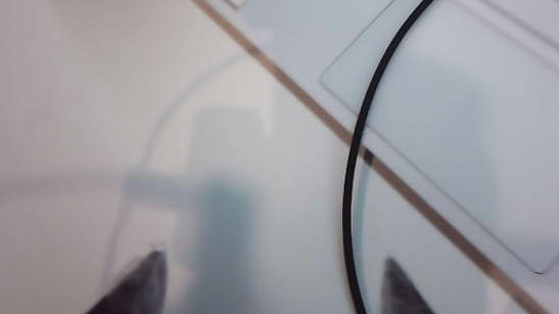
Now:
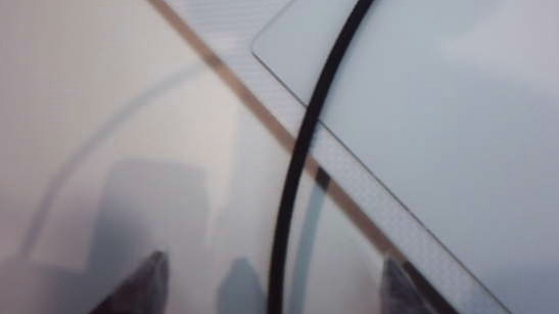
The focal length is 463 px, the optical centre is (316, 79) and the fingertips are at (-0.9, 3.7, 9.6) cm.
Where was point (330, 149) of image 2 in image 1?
[374, 140]
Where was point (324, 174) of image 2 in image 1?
[369, 153]
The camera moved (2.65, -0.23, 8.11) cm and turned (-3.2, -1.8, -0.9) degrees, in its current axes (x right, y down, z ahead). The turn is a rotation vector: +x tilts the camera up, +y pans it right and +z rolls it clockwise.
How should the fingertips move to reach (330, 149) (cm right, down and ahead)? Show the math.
Same point in image 1: (374, 140)
Lens distortion: small
Corrected for the turn = (374, 140) rotated by (3.2, 1.8, 0.9) degrees = (388, 115)
Disparity in x = 388 - 330 = 58 px
Pixels from centre = 388 - 316 = 72 px
Depth = (focal length × move right - pixels from centre × move ahead) / disparity = (463 × 2.65 - 72 × 8.11) / 58 = (1226.95 - 583.92) / 58 = 643.03 / 58 = 11.1 cm
Right of the camera = (x - centre x) × depth / focal length = (330 - 316) × 11.1 / 463 = 0.3 cm
Down from the camera = (y - centre y) × depth / focal length = (149 - 79) × 11.1 / 463 = 1.7 cm
Offset = (right, down, depth) - fingertips = (0.3, 1.7, 11.1) - (-0.9, 3.7, 9.6) = (1.2, -2.0, 1.5) cm
Between the fingers? no
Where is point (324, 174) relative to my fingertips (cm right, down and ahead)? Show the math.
Same point in image 1: (369, 153)
Lens distortion: small
Corrected for the turn = (369, 153) rotated by (3.2, 1.8, 0.9) degrees = (382, 128)
Disparity in x = 382 - 324 = 58 px
Pixels from centre = 382 - 316 = 66 px
Depth = (focal length × move right - pixels from centre × move ahead) / disparity = (463 × 2.65 - 66 × 8.11) / 58 = (1226.95 - 535.26) / 58 = 691.69 / 58 = 11.9 cm
Right of the camera = (x - centre x) × depth / focal length = (324 - 316) × 11.9 / 463 = 0.2 cm
Down from the camera = (y - centre y) × depth / focal length = (174 - 79) × 11.9 / 463 = 2.4 cm
Offset = (right, down, depth) - fingertips = (0.2, 2.4, 11.9) - (-0.9, 3.7, 9.6) = (1.1, -1.3, 2.3) cm
Between the fingers? no
